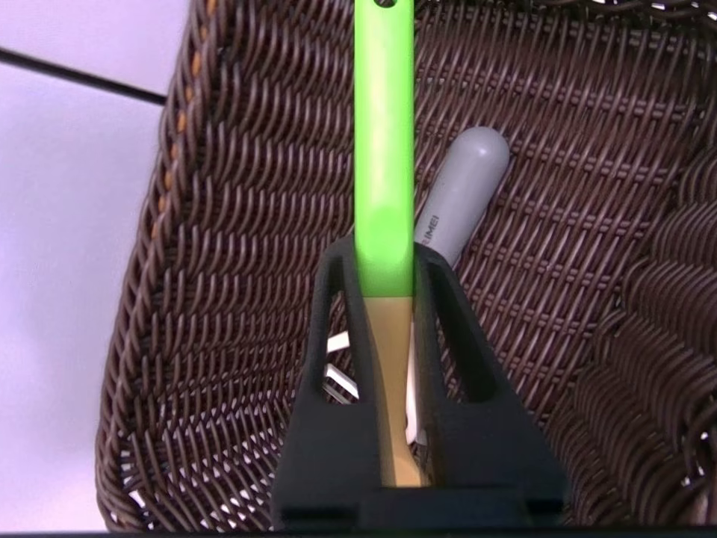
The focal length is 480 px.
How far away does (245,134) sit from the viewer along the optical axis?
0.189m

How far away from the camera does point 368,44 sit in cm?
10.8

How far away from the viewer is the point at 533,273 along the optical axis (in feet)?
0.665

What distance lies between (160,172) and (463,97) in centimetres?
13.3

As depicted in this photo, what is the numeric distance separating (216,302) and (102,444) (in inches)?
3.16

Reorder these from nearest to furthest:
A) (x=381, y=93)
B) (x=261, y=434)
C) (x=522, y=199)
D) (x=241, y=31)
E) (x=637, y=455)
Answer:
(x=381, y=93) → (x=637, y=455) → (x=241, y=31) → (x=522, y=199) → (x=261, y=434)

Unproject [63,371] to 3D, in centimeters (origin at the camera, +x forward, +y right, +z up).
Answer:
(19.1, -12.0, -4.2)

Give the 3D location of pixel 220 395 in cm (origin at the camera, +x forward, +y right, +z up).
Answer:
(24.0, -6.9, -6.4)

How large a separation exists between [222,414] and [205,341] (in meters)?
0.049

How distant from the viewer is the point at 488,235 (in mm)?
212

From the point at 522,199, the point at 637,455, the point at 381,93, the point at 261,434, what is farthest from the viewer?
the point at 261,434

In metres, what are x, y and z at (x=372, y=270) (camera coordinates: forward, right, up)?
(0.115, 0.003, 0.000)

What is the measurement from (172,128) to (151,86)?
0.050ft

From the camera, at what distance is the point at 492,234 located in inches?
8.37

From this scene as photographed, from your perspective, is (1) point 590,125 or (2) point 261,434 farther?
(2) point 261,434

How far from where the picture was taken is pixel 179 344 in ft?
0.681

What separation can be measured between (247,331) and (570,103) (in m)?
0.175

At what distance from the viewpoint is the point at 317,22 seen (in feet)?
0.634

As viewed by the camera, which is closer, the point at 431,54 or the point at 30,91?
the point at 30,91

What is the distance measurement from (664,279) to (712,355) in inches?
1.79

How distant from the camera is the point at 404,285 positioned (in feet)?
0.381

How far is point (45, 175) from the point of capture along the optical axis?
0.152 m

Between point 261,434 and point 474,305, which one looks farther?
point 261,434
